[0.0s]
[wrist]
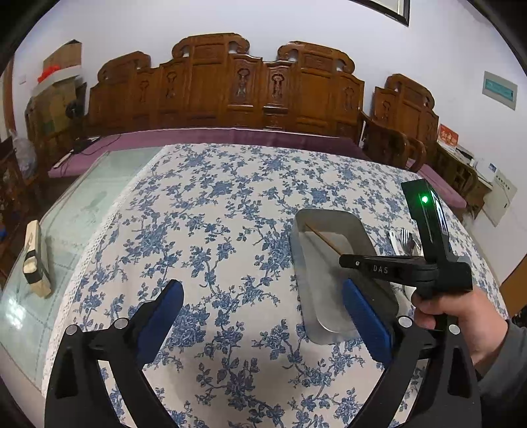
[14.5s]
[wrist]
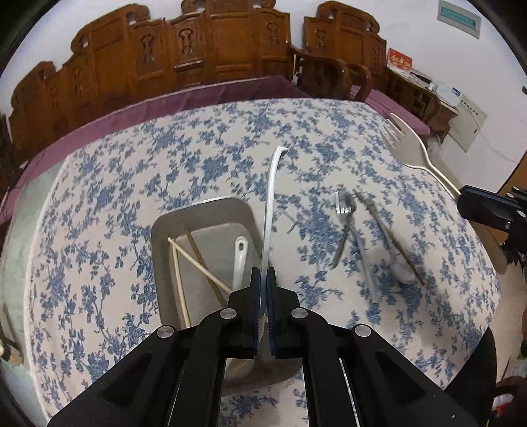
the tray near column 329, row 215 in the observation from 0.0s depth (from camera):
349 mm
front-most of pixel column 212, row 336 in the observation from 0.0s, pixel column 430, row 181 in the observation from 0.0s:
Pixel column 212, row 336 in the observation from 0.0s
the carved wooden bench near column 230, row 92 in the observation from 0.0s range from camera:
1083 mm
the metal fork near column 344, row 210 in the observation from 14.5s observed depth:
308 mm
